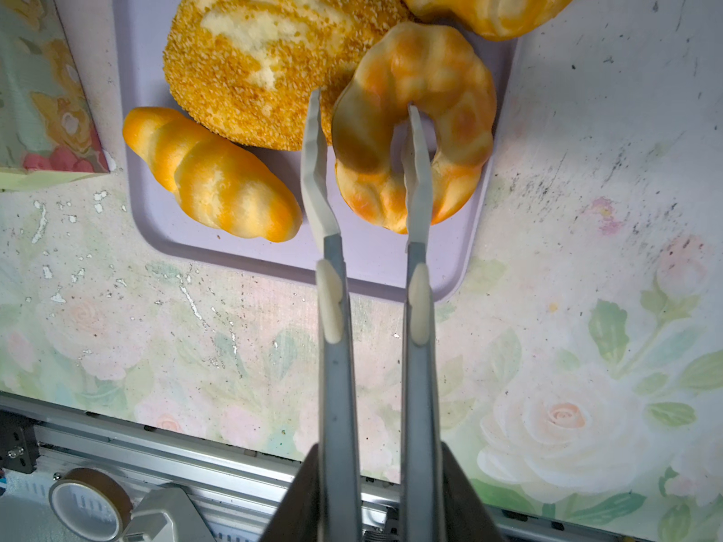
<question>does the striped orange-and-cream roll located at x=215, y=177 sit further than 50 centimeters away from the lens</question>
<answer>nope</answer>
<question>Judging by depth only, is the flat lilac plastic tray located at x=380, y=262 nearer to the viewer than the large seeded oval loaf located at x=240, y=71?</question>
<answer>nope</answer>
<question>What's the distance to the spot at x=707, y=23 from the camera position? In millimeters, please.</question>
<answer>The spot at x=707, y=23 sits about 177 millimeters away.</answer>
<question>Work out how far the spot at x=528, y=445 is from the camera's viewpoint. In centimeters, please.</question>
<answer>About 26.1 centimeters.</answer>
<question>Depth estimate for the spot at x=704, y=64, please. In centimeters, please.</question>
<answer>18.1 centimeters or so.</answer>
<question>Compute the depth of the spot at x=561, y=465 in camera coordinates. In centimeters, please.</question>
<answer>Maybe 26.0 centimeters.</answer>
